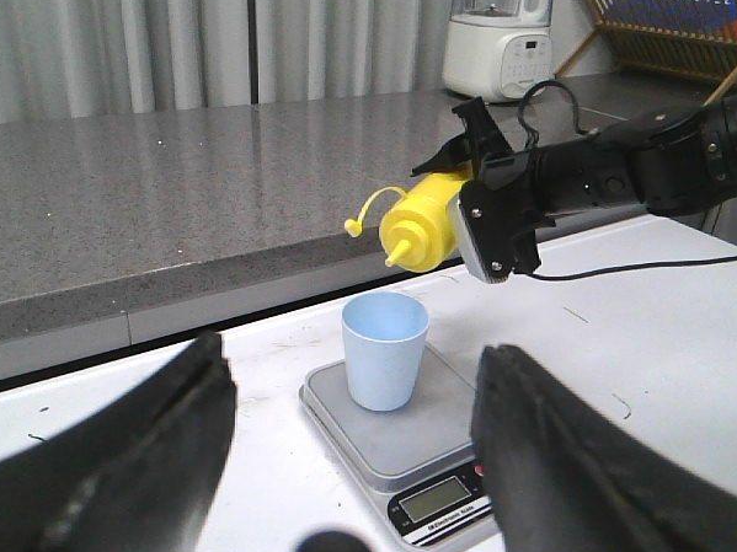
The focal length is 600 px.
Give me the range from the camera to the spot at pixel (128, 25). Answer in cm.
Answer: 106.2
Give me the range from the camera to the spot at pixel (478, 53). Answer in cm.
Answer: 127.5
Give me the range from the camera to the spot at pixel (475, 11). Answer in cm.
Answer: 135.9
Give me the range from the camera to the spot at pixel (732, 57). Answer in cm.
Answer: 144.1
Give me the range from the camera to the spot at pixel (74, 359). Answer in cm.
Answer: 62.2
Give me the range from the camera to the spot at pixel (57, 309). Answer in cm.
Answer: 58.1
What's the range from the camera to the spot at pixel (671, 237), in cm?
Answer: 97.5
